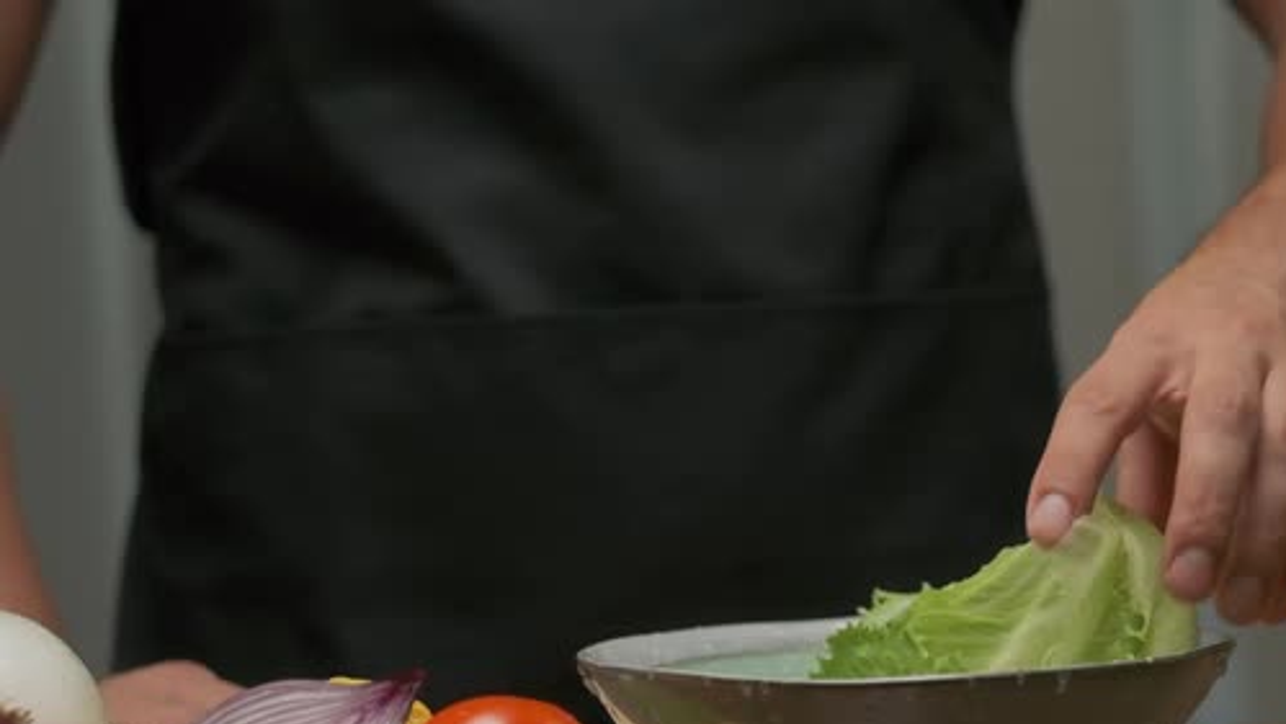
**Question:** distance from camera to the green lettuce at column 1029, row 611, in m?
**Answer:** The z-distance from the camera to the green lettuce at column 1029, row 611 is 1.431 metres.

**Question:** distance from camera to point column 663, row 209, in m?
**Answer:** The z-distance from the camera to point column 663, row 209 is 1.976 metres.

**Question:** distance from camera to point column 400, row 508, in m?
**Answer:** The z-distance from the camera to point column 400, row 508 is 1.982 metres.

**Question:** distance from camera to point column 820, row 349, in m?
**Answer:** The z-distance from the camera to point column 820, row 349 is 1.996 metres.

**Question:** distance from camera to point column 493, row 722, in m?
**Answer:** The z-distance from the camera to point column 493, row 722 is 1.475 metres.

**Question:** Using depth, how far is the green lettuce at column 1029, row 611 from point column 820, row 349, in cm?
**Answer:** The green lettuce at column 1029, row 611 and point column 820, row 349 sit about 57.8 centimetres from each other.

